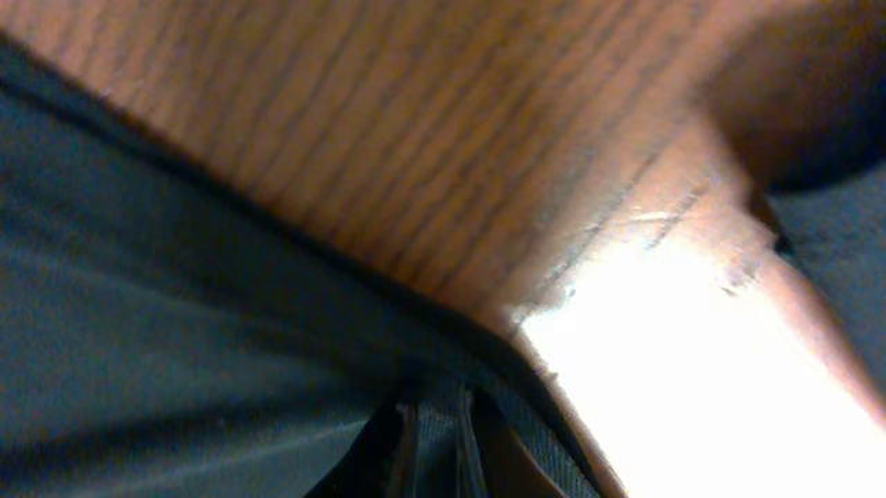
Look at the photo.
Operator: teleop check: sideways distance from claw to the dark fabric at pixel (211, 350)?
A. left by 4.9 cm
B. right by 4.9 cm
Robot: A. left by 4.9 cm
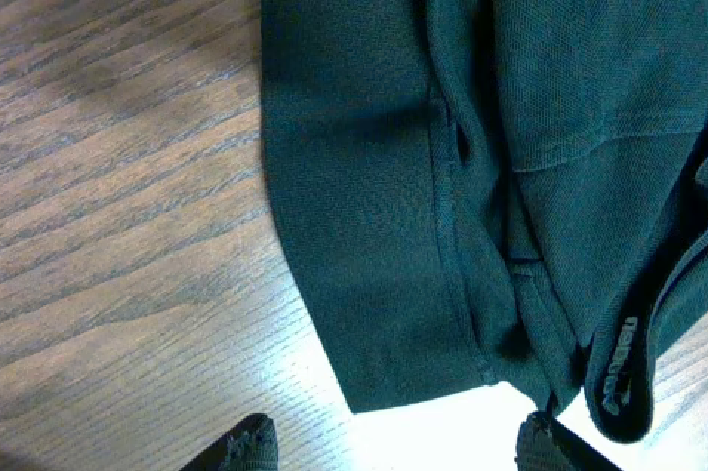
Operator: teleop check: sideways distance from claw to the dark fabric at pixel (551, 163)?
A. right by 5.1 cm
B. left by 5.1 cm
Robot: A. right by 5.1 cm
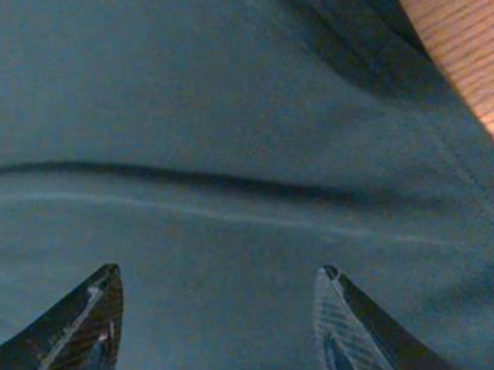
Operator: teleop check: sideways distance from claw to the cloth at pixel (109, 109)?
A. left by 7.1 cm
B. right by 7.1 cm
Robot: A. left by 7.1 cm
